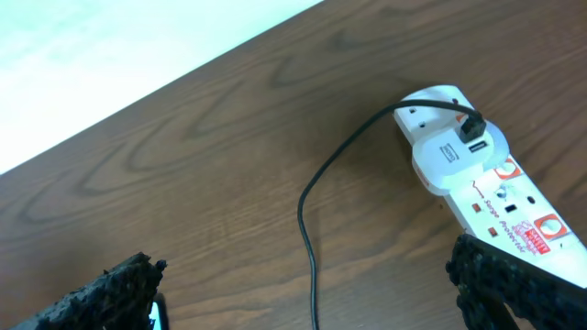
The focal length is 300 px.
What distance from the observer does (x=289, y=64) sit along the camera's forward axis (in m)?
0.40

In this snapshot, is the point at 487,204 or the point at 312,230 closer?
the point at 487,204

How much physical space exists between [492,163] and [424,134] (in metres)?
0.07

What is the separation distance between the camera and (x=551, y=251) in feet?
0.74

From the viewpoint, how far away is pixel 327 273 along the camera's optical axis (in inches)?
11.59

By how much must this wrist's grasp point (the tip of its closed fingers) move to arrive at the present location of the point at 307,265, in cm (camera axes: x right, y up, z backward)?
(1.8, -6.9, -20.8)

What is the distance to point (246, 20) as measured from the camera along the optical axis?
41.0 centimetres

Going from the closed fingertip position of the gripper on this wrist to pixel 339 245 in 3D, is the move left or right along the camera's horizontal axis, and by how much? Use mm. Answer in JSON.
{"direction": "right", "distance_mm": 50}

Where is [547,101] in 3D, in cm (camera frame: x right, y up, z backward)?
(25.2, 6.1, -28.9)

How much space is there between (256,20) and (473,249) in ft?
1.35

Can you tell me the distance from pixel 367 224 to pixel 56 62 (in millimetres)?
422

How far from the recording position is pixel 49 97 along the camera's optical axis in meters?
0.41

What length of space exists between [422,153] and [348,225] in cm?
10.4

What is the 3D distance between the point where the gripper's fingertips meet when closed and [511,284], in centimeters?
5.8

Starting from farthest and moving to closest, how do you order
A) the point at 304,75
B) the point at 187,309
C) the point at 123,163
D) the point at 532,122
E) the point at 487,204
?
the point at 123,163 → the point at 304,75 → the point at 187,309 → the point at 532,122 → the point at 487,204

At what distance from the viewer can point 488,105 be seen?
0.997ft

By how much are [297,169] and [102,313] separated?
279 mm

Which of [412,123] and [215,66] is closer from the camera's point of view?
[412,123]

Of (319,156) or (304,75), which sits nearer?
(319,156)

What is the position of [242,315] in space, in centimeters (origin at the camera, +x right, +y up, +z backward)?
(-4.9, -15.7, -30.5)

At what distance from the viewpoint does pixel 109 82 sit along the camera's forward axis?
417mm

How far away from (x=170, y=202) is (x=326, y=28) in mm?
309

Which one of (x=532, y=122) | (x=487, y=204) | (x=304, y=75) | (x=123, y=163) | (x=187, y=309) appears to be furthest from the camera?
(x=123, y=163)

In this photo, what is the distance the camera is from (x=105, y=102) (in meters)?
0.45

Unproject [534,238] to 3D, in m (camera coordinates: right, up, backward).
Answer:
(0.192, -0.059, -0.232)

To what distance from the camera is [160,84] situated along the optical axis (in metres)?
0.45

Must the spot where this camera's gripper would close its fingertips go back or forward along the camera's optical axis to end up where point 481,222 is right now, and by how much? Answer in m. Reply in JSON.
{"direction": "forward", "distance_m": 0.153}
